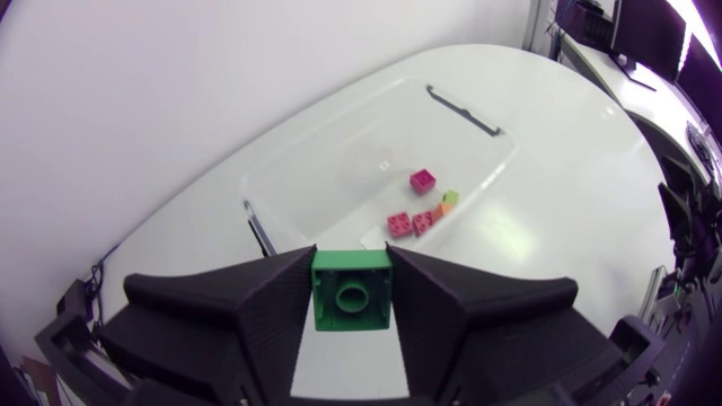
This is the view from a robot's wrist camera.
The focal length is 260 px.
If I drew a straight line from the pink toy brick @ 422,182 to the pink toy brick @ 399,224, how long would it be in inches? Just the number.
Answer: 3.4
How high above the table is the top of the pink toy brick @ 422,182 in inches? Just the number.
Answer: 1.1
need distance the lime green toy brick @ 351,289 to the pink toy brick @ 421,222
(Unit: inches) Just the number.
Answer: 10.5
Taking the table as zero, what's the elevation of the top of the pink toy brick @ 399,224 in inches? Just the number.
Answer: 1.0
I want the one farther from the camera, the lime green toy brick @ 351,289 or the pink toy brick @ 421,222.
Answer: pink toy brick
